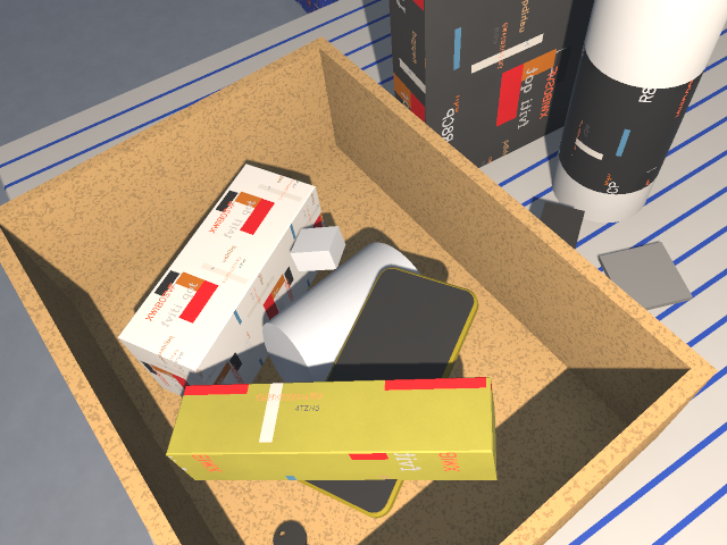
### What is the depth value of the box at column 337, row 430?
35 cm

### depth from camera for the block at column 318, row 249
47 cm

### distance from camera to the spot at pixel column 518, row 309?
51 cm

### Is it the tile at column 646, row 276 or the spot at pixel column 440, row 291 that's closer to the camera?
the spot at pixel column 440, row 291

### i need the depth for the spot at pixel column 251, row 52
74 cm

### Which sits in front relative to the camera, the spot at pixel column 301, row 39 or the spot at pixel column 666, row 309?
the spot at pixel column 666, row 309

